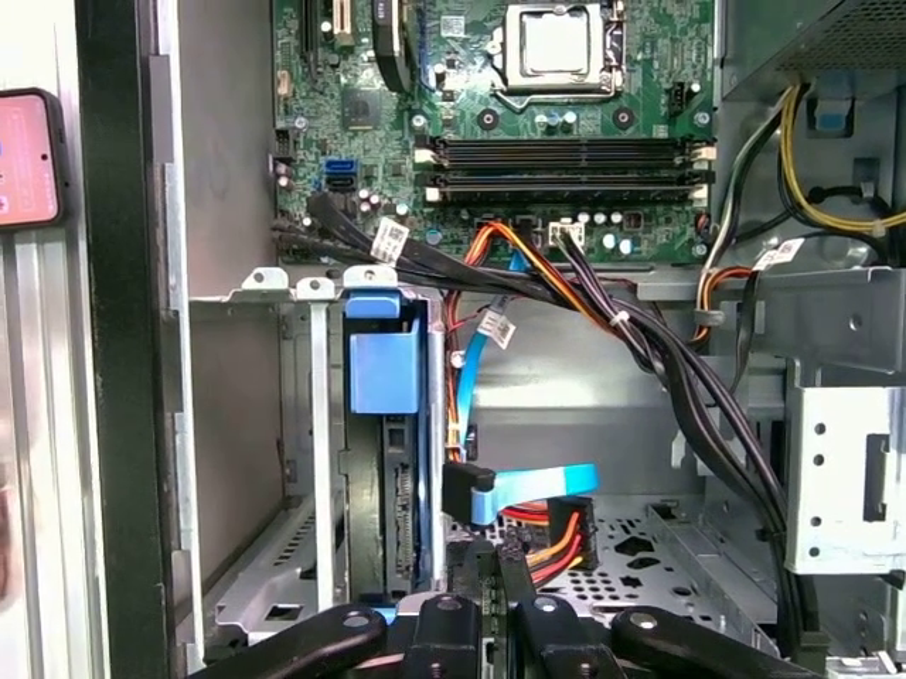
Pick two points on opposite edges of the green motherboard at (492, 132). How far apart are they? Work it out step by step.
Physical size ≈ 24.1 cm
Endpoints: (276, 132), (711, 132)
Apparent size = 711 − 276 = 435 px
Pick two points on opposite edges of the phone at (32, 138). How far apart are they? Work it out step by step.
Physical size ≈ 7.8 cm
Endpoints: (32, 89), (32, 227)
Apparent size = 227 − 89 = 138 px
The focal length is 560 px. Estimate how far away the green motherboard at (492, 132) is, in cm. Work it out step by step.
Distance from the camera = focal length × physical size ÷ apparent size = 560 × 24.1 ÷ 435 = 31.0 cm
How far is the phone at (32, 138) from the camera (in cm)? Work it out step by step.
Distance from the camera = focal length × physical size ÷ apparent size = 560 × 7.8 ÷ 138 = 31.7 cm
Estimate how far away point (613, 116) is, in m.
0.31
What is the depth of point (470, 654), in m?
0.09
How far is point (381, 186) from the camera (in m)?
0.32
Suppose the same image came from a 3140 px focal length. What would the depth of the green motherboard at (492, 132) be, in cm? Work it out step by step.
Distance from the camera = focal length × physical size ÷ apparent size = 3140 × 24.1 ÷ 435 = 174.0 cm
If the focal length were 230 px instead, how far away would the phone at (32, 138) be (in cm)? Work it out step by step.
Distance from the camera = focal length × physical size ÷ apparent size = 230 × 7.8 ÷ 138 = 13.0 cm
